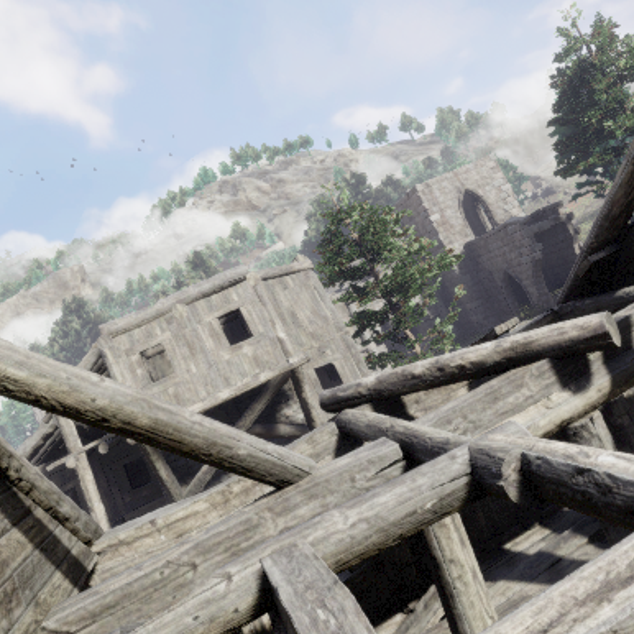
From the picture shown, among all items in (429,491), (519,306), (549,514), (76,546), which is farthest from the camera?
(519,306)

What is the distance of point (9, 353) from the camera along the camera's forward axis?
14.3 ft

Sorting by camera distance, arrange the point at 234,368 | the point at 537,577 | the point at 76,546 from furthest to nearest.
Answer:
the point at 234,368 > the point at 537,577 > the point at 76,546

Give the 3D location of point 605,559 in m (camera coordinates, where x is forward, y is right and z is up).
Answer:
(2.72, 1.37, -1.15)

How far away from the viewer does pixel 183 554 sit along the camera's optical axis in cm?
558

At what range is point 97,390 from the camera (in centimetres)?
483

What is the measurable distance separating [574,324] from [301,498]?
3.94m

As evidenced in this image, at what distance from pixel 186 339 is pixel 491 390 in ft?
32.0

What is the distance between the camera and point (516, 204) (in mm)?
33744

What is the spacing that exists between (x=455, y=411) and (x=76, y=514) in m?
5.20

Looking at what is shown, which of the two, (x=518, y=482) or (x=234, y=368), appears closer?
(x=518, y=482)

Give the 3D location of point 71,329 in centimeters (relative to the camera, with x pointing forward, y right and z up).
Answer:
(6661, -3206, -149)

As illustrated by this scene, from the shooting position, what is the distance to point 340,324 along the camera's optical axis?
58.4ft

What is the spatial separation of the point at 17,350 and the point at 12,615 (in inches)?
94.9

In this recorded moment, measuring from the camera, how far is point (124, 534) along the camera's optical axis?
7.80 m

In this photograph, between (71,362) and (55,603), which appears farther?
(71,362)

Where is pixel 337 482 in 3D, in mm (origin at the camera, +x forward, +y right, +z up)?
(6021, 204, -1807)

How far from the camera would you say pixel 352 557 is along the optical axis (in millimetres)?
4444

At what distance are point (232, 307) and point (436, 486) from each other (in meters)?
10.9

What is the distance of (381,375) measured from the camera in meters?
8.74

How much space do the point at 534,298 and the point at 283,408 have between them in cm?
1764

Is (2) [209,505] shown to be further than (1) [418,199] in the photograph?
No

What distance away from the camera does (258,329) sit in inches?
587
